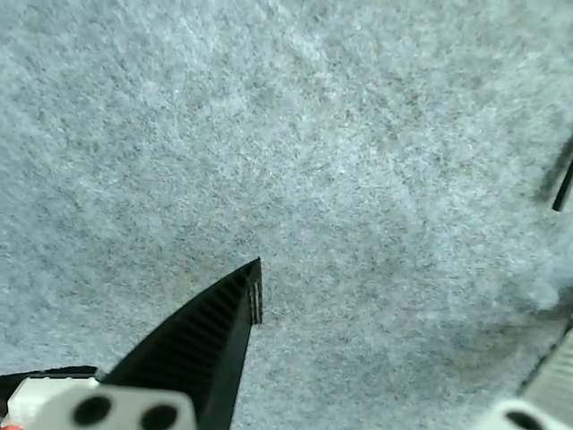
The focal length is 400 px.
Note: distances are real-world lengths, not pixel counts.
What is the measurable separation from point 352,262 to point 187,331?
88mm

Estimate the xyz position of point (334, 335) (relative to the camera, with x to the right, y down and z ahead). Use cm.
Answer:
(2.3, 5.9, 19.8)

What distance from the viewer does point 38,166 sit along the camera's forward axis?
0.525 ft

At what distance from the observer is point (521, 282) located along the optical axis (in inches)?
6.52

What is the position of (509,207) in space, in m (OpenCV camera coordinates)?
(0.080, -0.003, 0.147)

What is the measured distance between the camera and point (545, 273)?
6.36 inches

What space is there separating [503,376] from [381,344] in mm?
64

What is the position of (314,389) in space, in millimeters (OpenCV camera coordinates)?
(16, 97, 227)

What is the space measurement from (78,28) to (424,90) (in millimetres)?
110

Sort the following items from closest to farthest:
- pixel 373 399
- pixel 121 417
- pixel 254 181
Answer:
pixel 121 417, pixel 254 181, pixel 373 399

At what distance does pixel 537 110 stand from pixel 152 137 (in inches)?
5.04

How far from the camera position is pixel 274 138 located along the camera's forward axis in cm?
14.1

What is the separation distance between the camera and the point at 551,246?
0.154 meters

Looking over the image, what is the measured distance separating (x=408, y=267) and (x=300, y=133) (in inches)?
2.88

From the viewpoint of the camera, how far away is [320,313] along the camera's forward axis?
0.190 meters

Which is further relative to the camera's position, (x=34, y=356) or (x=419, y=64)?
(x=34, y=356)

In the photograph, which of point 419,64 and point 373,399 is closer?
point 419,64

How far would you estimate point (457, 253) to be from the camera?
6.34 inches

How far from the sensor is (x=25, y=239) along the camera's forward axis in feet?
0.606

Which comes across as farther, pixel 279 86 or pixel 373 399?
pixel 373 399

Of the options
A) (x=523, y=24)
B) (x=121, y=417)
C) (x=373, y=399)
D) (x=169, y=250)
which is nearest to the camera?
(x=121, y=417)

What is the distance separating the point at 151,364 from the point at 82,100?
0.100 metres

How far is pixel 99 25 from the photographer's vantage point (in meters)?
0.126
